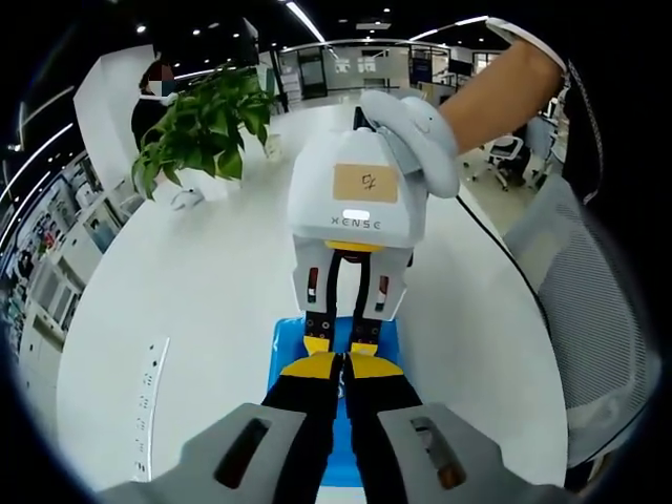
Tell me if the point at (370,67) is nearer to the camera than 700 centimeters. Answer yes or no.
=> yes
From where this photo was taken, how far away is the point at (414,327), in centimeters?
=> 24.9 centimeters
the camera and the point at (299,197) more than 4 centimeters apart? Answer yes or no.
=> yes
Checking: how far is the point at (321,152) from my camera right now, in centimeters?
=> 9.0 centimeters
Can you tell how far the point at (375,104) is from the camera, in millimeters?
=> 80 millimeters
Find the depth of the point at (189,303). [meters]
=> 0.302 meters
